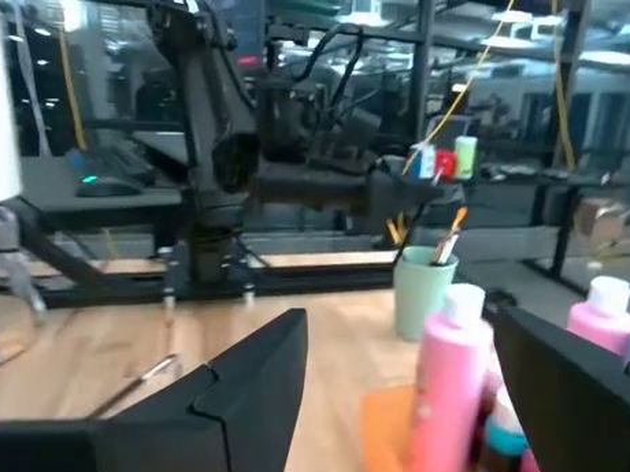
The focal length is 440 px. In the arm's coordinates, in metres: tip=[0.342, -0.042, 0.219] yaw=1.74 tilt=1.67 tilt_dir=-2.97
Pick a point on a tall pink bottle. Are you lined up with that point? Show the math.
Tall pink bottle: at (603, 322)
Spot straight below the gripper: below the image
Gap right in the image: about 0.177 m
Gap up in the image: about 0.214 m
Image right, in the arm's axes = (cos(yaw), sin(yaw)) = (cos(1.74), sin(1.74)) = (-0.168, 0.986)
Image up, in the arm's axes = (-sin(yaw), cos(yaw)) = (-0.986, -0.168)
Move = gap right * image right + gap up * image up = 0.177 * (-0.168, 0.986) + 0.214 * (-0.986, -0.168) = (-0.241, 0.139) m
Target = tip + move = (0.342, -0.042) + (-0.241, 0.139) = (0.101, 0.097) m
Length of the move = sqrt((-0.241)^2 + 0.139^2) = 0.278 m
Lined up (within 0.02 m)? 0.278 >= 0.02, so no
